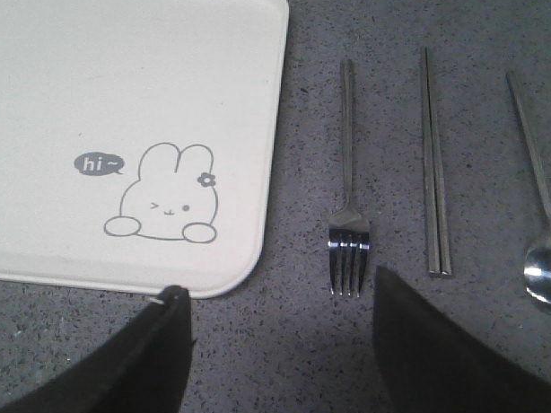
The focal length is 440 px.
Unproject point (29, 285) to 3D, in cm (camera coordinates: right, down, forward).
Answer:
(-13.9, 4.4, 25.4)

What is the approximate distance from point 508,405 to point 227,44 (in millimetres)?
327

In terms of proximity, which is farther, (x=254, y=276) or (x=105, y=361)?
(x=254, y=276)

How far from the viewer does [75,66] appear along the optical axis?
32.8 centimetres

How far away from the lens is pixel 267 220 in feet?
0.896

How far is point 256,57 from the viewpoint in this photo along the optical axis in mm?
336

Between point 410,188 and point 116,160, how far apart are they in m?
0.193

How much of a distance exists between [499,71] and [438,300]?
193mm

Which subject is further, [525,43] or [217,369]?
[525,43]

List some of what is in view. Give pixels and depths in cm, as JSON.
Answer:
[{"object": "silver fork", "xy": [348, 169], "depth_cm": 28.8}, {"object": "spoon", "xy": [548, 266], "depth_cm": 26.0}]

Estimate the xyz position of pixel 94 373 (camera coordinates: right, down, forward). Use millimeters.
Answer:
(-30, 28, 75)

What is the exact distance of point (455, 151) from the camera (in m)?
0.300

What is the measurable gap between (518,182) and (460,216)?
0.162 feet

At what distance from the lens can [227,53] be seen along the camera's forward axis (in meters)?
0.338

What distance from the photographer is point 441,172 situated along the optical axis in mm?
287

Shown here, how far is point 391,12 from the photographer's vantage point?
0.366m

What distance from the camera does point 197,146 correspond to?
29.7 cm

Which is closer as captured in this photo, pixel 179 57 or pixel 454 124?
pixel 454 124
